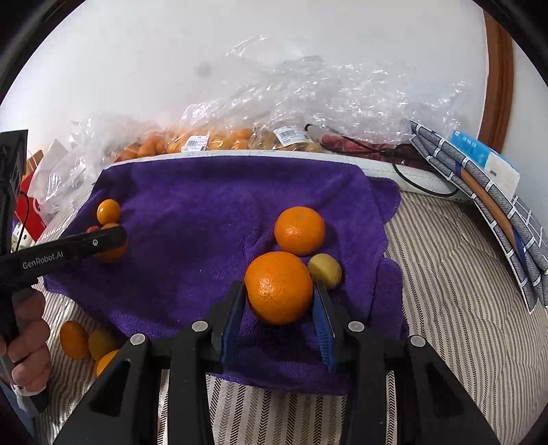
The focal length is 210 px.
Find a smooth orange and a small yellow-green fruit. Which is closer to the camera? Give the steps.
Smooth orange: at (278, 281), depth ≈ 10.4 cm
Small yellow-green fruit: at (324, 268), depth ≈ 13.6 cm
Compare the depths: 10.4 < 13.6
Answer: smooth orange
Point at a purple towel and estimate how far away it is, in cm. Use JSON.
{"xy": [198, 218], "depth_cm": 20.4}
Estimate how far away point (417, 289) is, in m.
0.14
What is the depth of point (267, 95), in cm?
30.9
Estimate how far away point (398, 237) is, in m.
0.19
